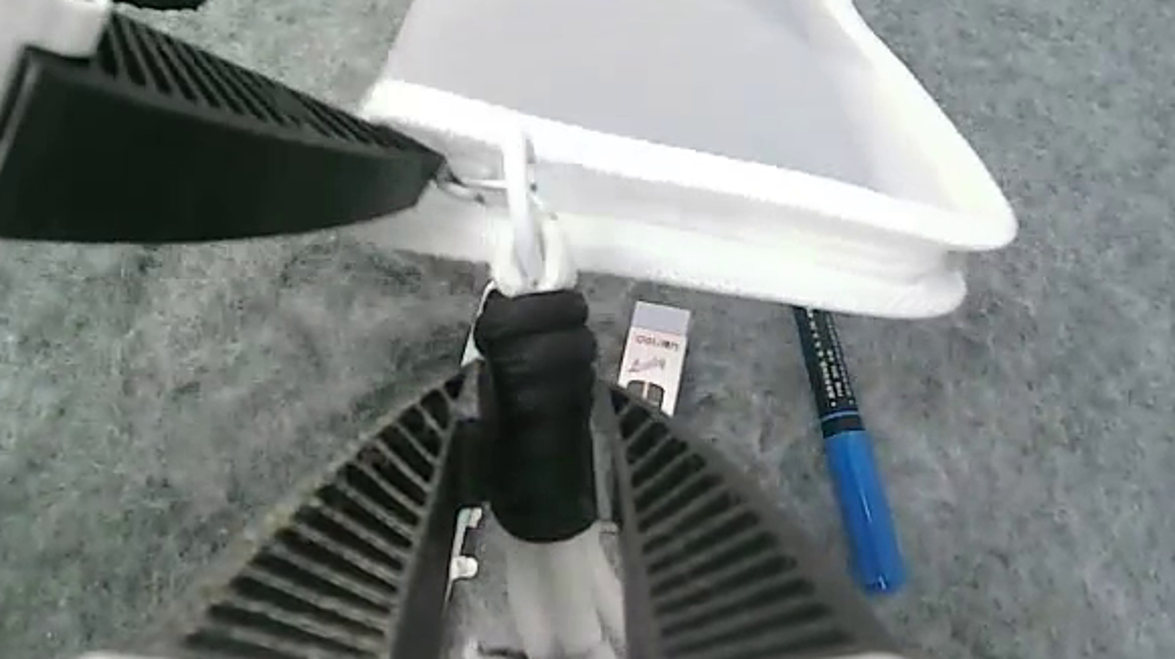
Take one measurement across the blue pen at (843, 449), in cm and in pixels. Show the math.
True size ≈ 1.3 cm
Endpoints: (823, 454), (873, 444)
Apparent size = √((873 - 823)² + (454 - 444)²) = 51 px
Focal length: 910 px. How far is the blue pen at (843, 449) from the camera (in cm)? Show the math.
Distance = focal length × true size / apparent size = 910 × 1.3 / 51 = 23.2 cm
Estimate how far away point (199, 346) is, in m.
0.242
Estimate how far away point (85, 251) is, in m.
0.251
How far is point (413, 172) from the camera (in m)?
0.149
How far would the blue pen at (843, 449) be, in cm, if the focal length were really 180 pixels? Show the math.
Distance = focal length × true size / apparent size = 180 × 1.3 / 51 = 4.6 cm
